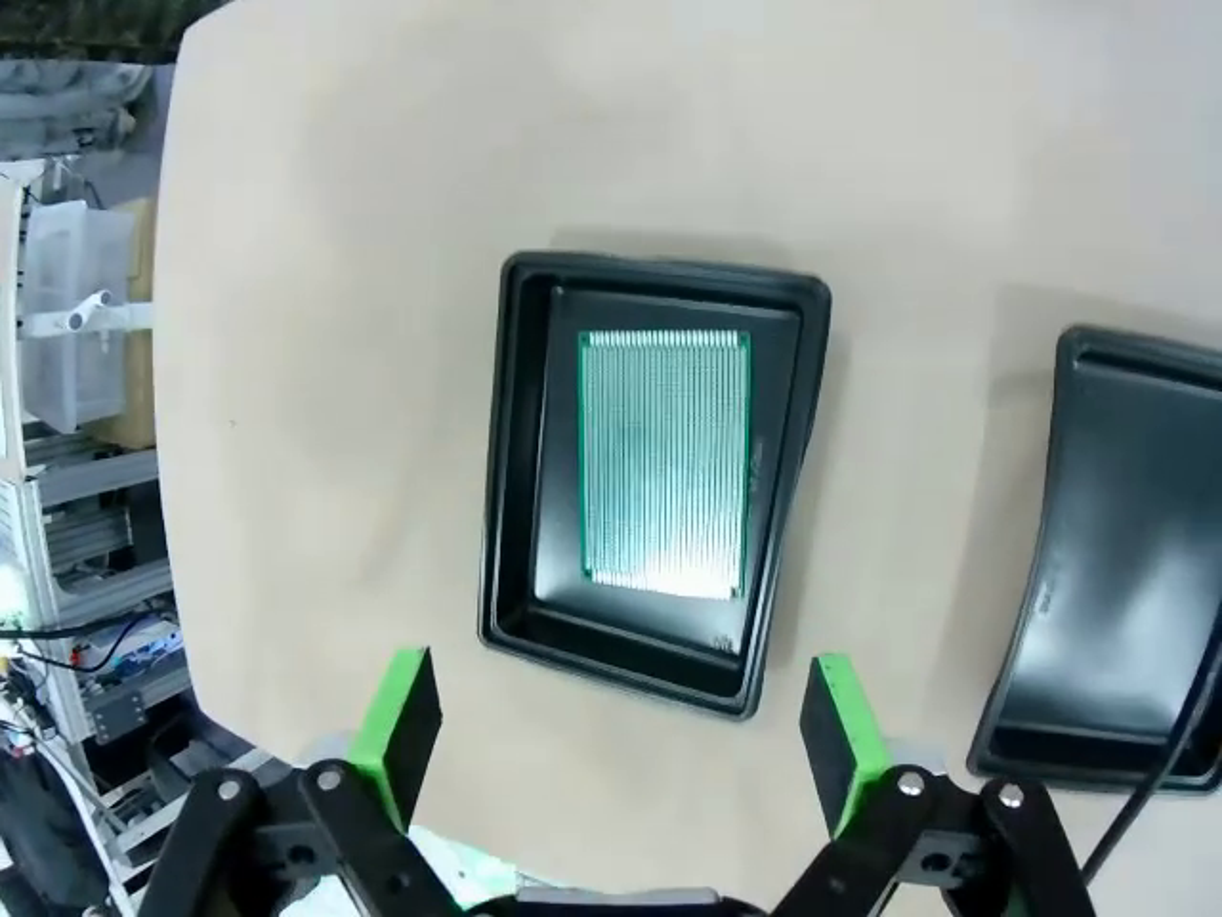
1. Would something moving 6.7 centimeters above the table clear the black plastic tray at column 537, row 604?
yep
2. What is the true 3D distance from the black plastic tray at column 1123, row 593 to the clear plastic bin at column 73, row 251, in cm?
Straight line: 174.0 centimeters.
